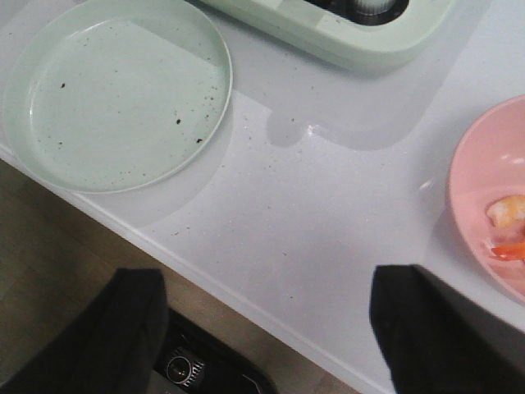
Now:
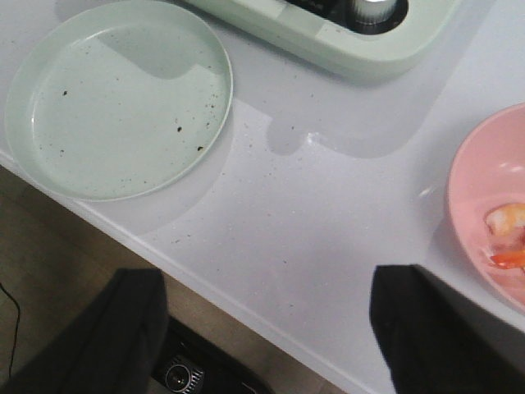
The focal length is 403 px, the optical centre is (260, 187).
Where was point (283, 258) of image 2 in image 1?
[283, 251]
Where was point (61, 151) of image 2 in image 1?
[60, 143]
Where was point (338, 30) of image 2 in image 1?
[338, 21]
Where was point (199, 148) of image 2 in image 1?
[199, 141]
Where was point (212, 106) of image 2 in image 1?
[212, 98]
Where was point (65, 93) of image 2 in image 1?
[63, 85]
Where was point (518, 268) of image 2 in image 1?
[519, 260]
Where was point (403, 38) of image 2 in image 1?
[404, 28]
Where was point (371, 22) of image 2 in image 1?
[371, 13]
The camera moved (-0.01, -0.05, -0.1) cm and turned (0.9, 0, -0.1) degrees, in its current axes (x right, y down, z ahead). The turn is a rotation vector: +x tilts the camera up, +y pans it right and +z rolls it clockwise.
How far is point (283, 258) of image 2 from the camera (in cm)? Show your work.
Match in image 1: (283, 251)
Lens distortion: small
With the camera's turn undone = (283, 251) rotated by (-0.9, 0, 0.1) degrees = (283, 258)
Parallax in x = 283 - 283 = 0 px, too small to triangulate
Depth by eye ~ 28.6 cm
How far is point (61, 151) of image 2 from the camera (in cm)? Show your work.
Match in image 1: (60, 143)
Lens distortion: small
With the camera's turn undone = (60, 143) rotated by (-0.9, 0, 0.1) degrees = (60, 149)
Parallax in y = 149 - 151 = -2 px, too small to triangulate
Depth by eye ~ 32.9 cm
